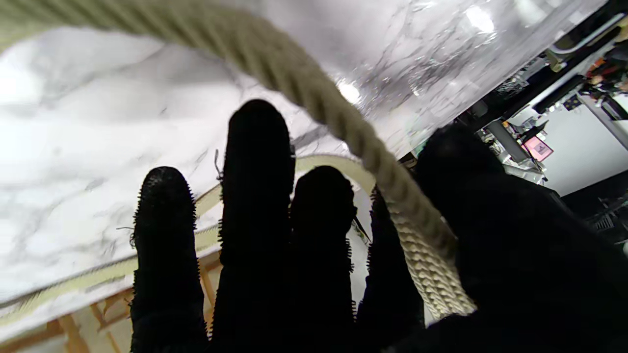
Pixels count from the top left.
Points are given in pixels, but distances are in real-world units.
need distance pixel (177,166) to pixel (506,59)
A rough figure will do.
About 53 cm.
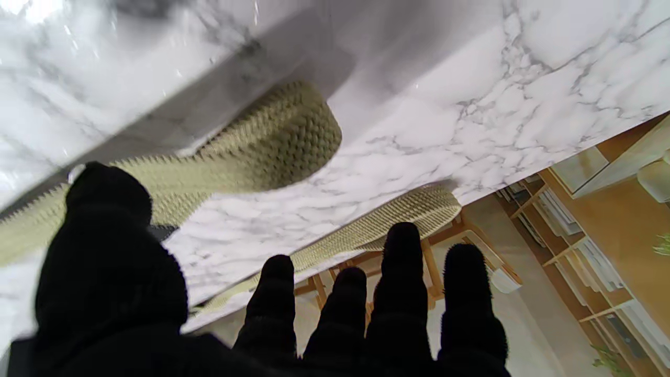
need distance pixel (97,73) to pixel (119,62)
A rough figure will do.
About 1 cm.
